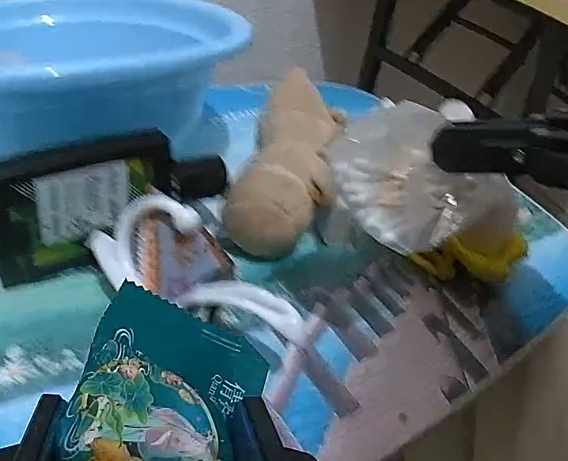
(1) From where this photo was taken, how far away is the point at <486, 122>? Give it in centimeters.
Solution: 18.6 centimeters
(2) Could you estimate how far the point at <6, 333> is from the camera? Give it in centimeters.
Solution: 17.5 centimeters
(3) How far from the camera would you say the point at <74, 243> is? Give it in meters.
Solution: 0.204 meters
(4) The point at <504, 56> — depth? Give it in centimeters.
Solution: 81.2 centimeters
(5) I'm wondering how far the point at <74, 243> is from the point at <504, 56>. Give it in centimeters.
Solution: 87.0 centimeters
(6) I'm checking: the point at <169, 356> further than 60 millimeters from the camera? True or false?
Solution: True
